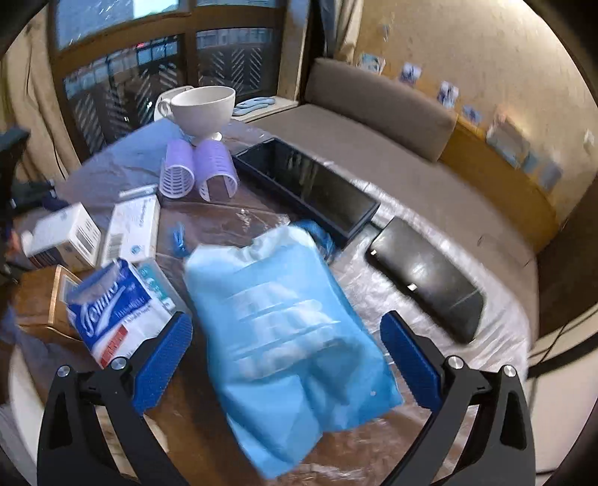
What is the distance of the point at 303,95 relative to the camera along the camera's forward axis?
4.497 ft

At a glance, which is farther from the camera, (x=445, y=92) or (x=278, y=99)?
(x=278, y=99)

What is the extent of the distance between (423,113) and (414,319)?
124.9 centimetres

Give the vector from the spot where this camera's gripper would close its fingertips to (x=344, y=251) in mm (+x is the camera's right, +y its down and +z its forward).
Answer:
(51, -37, 79)

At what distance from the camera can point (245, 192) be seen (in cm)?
23.6

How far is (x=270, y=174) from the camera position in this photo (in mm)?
235

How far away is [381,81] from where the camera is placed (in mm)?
954

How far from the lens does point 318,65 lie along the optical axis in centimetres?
110.0

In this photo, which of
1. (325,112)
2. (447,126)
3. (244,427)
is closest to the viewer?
(244,427)

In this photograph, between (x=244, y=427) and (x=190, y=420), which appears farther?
(x=190, y=420)

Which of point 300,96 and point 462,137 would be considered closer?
point 462,137

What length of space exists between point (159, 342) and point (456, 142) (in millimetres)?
1518

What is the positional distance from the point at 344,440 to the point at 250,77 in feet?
5.785

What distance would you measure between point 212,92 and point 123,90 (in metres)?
1.025

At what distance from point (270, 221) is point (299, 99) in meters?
1.585

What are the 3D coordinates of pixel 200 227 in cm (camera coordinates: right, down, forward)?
(-8.3, -2.2, 20.5)

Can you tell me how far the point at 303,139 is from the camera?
1.022m

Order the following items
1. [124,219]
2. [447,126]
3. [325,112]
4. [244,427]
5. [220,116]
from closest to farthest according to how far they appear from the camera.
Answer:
[244,427] → [124,219] → [220,116] → [447,126] → [325,112]

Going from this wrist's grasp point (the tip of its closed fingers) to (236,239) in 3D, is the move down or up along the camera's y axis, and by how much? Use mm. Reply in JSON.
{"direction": "up", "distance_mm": 48}

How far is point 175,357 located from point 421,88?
1651mm

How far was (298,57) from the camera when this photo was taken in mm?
1107

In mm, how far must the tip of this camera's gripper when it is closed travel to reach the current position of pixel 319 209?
117

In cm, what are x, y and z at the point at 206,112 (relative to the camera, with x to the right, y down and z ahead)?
(-9.9, -17.0, 23.2)

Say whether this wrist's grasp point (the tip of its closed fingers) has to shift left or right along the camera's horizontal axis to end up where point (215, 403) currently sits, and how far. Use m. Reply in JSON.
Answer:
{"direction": "left", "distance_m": 0.051}

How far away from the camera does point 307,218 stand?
0.724 feet

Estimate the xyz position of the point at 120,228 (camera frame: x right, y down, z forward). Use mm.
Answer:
(-159, -22, 176)

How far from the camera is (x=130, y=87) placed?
73.5cm
